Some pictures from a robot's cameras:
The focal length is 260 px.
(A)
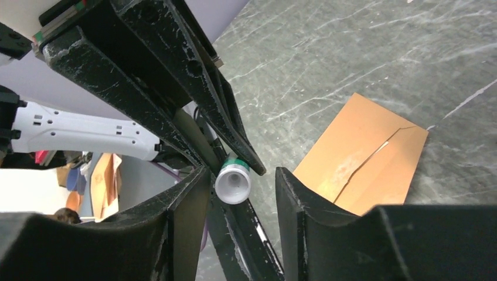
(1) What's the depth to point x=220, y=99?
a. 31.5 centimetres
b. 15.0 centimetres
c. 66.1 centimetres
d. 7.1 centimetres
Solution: b
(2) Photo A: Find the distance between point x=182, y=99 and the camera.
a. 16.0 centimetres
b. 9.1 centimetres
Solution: a
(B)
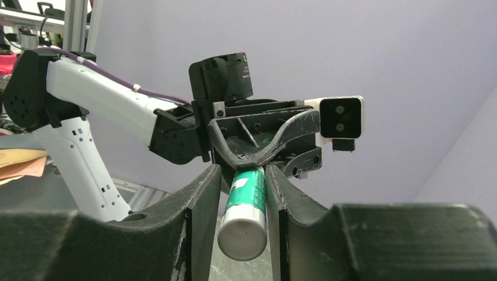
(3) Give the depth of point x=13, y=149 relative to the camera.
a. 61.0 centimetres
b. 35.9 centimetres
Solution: a
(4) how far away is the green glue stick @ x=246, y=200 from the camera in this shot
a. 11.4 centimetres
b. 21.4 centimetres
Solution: a
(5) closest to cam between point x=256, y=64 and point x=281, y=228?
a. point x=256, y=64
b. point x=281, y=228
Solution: b
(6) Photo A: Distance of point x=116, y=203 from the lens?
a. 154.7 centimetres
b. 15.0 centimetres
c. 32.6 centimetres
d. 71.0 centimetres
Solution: d
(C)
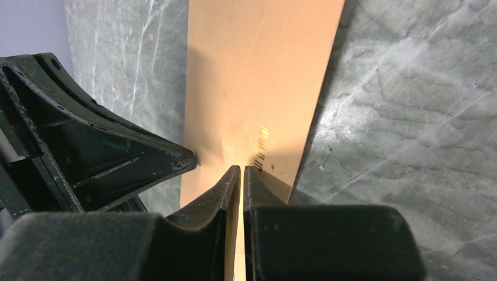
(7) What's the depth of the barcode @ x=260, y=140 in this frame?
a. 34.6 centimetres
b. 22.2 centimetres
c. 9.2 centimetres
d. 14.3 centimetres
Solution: d
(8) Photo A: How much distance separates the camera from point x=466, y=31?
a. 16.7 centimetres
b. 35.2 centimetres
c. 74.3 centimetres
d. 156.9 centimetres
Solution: b
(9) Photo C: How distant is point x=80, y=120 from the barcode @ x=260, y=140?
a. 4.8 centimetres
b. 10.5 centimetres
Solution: b
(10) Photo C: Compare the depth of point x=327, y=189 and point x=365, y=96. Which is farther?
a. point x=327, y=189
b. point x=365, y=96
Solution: a
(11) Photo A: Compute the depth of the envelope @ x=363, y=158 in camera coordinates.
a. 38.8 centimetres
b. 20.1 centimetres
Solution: a
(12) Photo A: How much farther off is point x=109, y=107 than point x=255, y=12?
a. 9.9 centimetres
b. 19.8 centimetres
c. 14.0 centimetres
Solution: a
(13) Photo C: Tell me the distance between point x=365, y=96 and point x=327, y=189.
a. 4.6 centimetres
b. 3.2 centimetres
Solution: a
